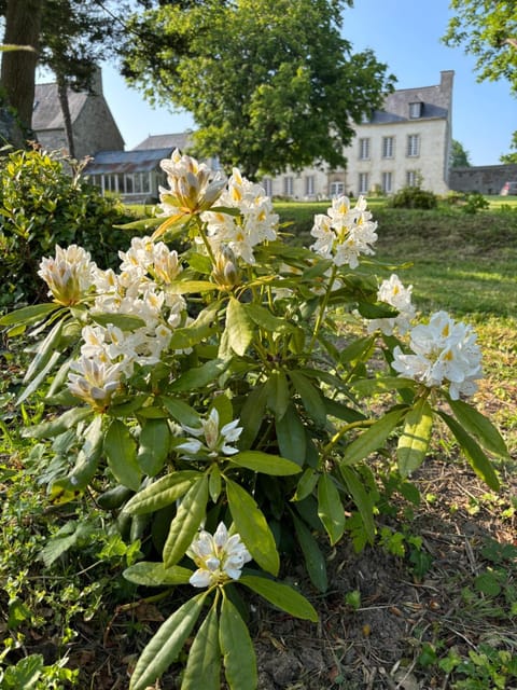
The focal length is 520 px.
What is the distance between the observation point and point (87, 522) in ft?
4.10

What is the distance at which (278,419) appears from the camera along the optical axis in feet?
3.64

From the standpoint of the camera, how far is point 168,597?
1.29 meters

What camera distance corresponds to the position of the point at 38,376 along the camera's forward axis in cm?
105

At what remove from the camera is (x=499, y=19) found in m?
11.2

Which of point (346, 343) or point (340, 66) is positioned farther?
point (340, 66)

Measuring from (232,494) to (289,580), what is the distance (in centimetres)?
54

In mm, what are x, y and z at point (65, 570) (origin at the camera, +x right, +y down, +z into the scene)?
(-451, 527, 1221)

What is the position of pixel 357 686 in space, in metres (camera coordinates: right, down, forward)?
(0.22, 0.75, 1.15)

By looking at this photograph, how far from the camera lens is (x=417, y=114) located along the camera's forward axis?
31594 millimetres

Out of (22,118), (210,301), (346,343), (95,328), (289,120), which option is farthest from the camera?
(289,120)

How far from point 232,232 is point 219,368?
302 millimetres

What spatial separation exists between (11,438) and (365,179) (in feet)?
113

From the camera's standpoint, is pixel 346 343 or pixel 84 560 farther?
pixel 346 343

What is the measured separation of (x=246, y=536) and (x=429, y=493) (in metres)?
1.12

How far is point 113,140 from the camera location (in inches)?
1152

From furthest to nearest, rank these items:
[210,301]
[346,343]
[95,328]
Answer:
[346,343] → [210,301] → [95,328]

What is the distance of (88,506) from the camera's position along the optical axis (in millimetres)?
1404

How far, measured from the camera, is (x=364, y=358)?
54.3 inches

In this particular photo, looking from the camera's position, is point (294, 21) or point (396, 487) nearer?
point (396, 487)

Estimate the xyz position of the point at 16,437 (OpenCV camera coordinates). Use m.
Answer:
(-0.78, 0.30, 1.70)

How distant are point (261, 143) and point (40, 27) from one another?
31.7 feet

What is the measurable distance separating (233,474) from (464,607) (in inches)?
27.6
